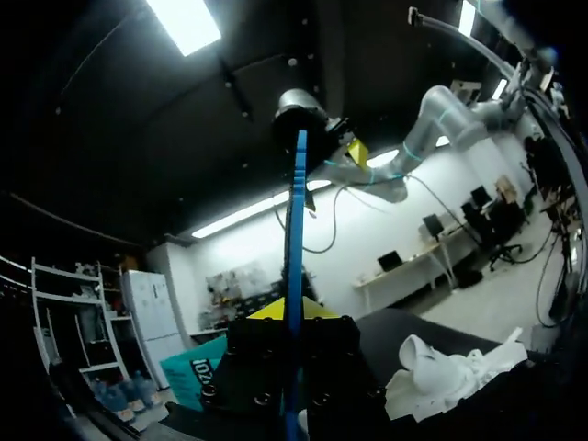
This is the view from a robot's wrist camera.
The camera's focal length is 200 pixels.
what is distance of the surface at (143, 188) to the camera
2.50 m.

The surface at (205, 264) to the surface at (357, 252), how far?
2.90 m.

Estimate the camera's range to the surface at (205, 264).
3.56 m.

